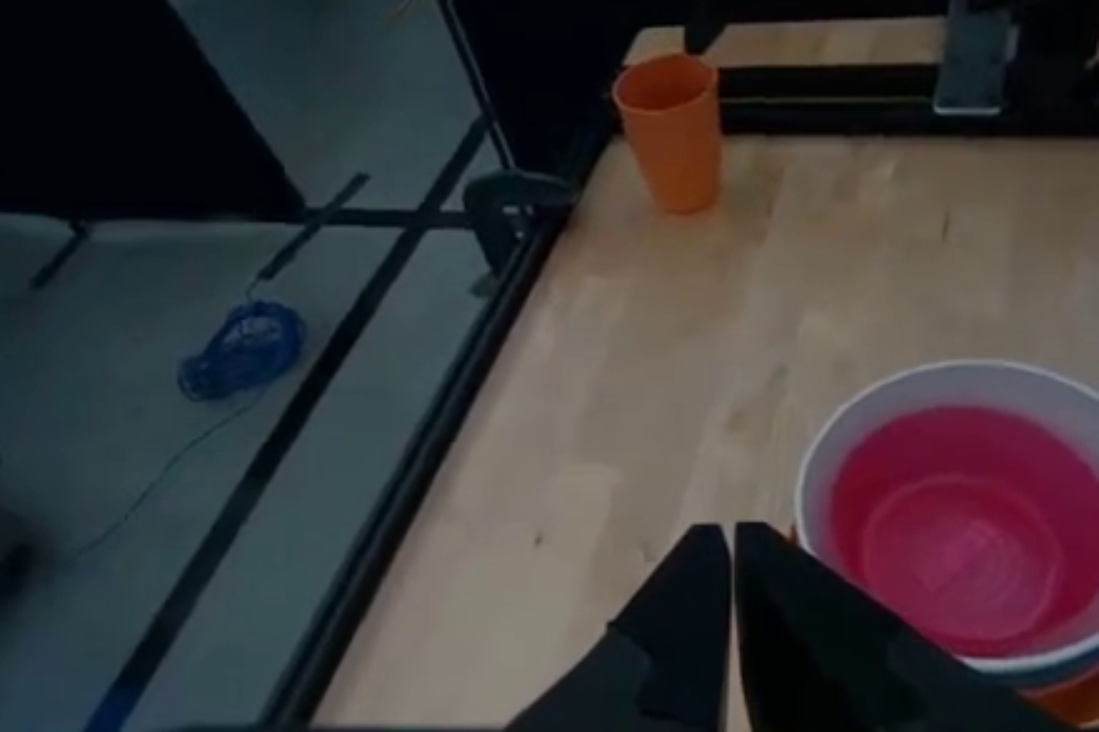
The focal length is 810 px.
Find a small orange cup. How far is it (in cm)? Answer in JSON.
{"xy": [663, 91], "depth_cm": 63.5}
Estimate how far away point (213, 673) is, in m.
1.438
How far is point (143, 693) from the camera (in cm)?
143.9
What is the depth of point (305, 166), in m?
2.513
